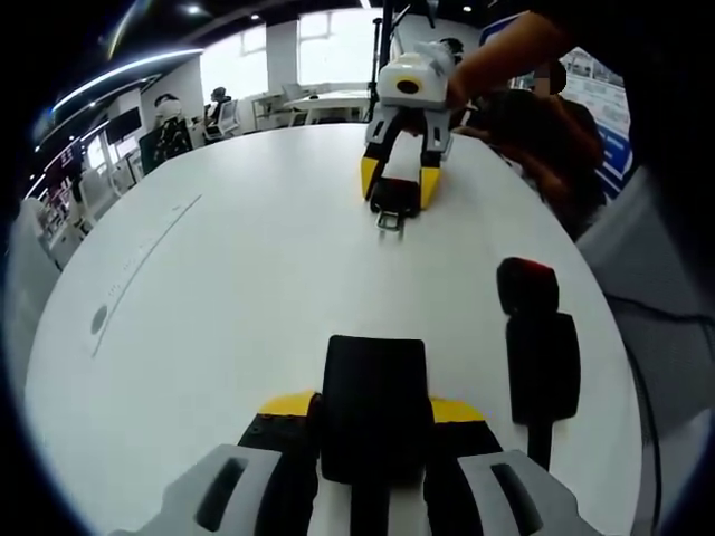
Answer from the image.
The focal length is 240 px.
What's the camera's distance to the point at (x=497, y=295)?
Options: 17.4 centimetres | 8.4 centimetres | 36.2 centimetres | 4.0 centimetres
17.4 centimetres
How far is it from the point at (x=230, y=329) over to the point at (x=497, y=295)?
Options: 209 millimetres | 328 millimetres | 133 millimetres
209 millimetres
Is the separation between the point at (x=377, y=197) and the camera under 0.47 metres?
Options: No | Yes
Yes
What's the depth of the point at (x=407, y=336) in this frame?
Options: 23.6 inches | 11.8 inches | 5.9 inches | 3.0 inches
5.9 inches
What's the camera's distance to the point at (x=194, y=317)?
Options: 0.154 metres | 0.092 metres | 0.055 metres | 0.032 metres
0.154 metres
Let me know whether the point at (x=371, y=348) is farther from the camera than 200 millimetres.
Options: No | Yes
No
